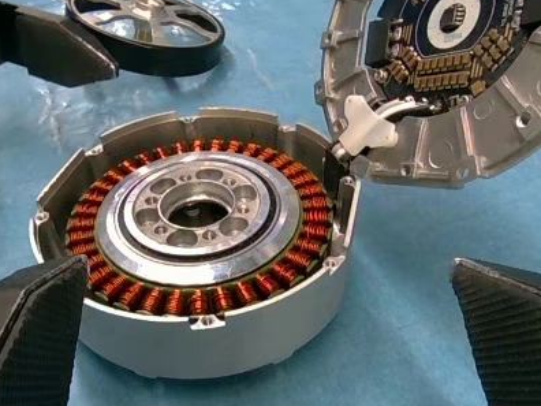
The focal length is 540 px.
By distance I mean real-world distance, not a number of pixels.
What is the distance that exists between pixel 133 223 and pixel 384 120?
0.250ft

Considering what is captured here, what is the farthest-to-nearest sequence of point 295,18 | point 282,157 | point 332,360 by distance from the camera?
point 295,18, point 282,157, point 332,360

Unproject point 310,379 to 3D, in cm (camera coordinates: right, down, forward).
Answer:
(1.1, 5.0, 15.3)

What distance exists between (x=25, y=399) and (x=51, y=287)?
1.8cm

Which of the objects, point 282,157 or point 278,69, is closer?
point 282,157

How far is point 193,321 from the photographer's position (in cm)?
12.5

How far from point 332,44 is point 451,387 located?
4.17 inches

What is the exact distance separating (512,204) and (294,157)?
86mm

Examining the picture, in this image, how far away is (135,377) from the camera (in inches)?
5.97

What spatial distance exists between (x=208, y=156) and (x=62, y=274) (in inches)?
3.74

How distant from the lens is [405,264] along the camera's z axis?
18.6 cm

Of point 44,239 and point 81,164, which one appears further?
point 81,164

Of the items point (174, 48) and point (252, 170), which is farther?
point (174, 48)

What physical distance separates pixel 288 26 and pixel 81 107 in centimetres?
14.1

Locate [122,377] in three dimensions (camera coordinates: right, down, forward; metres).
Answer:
(-0.043, 0.051, 0.151)

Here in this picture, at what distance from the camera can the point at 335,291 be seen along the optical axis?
14.8 cm

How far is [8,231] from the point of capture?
198 mm

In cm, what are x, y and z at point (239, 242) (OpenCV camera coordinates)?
(-0.8, 1.1, 14.7)

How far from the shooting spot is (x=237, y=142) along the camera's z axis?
186 mm

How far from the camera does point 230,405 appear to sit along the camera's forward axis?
146 millimetres

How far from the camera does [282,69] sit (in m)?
0.299

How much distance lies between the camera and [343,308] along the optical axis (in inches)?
6.77

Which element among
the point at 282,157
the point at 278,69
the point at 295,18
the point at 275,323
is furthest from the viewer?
the point at 295,18
